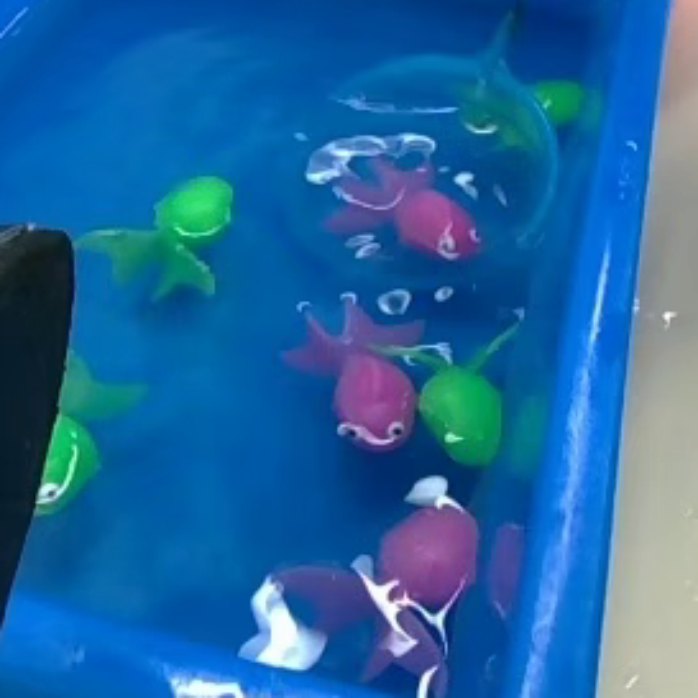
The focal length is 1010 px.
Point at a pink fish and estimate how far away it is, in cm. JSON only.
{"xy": [435, 226], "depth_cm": 25.6}
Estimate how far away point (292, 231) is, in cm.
25.8
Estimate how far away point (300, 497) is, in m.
0.208
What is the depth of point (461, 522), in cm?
19.1
